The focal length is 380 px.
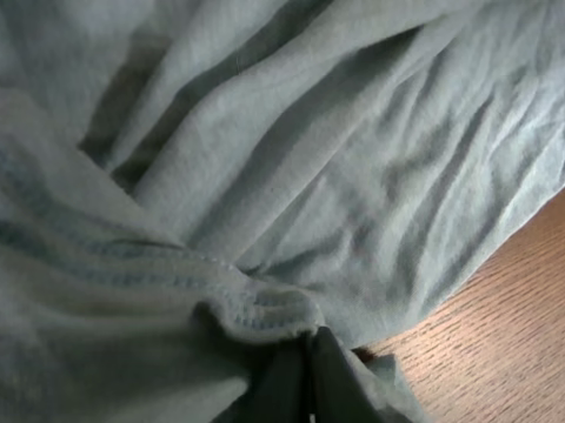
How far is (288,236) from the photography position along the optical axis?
0.120 meters

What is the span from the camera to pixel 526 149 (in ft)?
0.530

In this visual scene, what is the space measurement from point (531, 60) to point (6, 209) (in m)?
0.207

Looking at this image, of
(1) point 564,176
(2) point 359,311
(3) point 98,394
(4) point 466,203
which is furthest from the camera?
(1) point 564,176

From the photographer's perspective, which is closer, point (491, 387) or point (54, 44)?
point (54, 44)

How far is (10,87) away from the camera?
3.84 inches

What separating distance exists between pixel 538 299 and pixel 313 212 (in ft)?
0.383

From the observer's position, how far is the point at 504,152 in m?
0.157

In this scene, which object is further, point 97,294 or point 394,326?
point 394,326

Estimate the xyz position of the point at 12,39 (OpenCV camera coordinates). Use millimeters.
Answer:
(-66, -43, 99)

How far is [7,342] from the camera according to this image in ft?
0.292

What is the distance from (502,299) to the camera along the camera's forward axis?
0.153 metres

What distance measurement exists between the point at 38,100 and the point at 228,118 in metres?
0.047

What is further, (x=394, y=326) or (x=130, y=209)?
(x=394, y=326)

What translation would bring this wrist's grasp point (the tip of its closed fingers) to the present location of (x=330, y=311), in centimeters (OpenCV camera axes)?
(0.9, -0.2, 2.6)

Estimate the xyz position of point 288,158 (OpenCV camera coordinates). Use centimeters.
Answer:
(0.2, -1.6, 11.6)

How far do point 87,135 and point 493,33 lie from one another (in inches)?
6.44

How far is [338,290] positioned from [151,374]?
5.9 centimetres

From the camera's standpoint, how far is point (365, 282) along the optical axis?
0.126 metres

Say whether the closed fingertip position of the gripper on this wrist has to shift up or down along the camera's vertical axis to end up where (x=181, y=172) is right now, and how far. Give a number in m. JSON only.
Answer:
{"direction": "up", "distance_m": 0.045}

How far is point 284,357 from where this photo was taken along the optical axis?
0.250ft

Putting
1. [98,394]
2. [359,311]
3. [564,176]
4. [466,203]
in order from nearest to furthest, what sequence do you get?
[98,394], [359,311], [466,203], [564,176]

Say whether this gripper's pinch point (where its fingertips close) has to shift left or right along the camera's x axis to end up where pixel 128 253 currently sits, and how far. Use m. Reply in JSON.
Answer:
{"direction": "left", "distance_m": 0.045}

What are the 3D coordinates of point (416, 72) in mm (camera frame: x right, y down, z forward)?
(51, -53, 141)

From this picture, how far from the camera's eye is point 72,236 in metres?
0.096

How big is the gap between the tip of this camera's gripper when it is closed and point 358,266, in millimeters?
40

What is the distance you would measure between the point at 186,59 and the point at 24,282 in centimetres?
6.9
